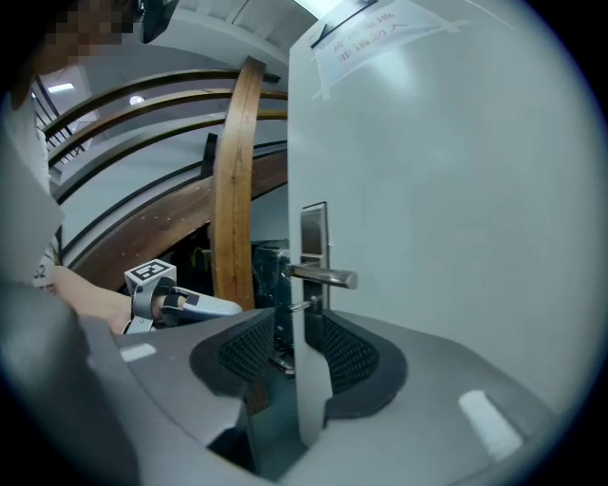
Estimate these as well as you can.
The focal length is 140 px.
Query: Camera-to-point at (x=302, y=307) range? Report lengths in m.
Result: 0.315 m.
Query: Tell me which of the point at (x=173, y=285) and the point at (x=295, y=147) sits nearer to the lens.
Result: The point at (x=173, y=285).
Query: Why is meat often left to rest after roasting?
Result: Resting helps the meat keep its juices when it is cut.
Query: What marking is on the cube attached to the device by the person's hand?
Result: It has a black and white square pattern, like a printed tracking tag.
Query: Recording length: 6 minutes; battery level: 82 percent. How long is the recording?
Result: The recording is 6 minutes long.
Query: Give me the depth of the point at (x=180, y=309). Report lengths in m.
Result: 0.137 m.
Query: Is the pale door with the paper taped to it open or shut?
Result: It is open.
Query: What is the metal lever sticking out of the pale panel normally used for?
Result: It is normally used for opening and closing a door.
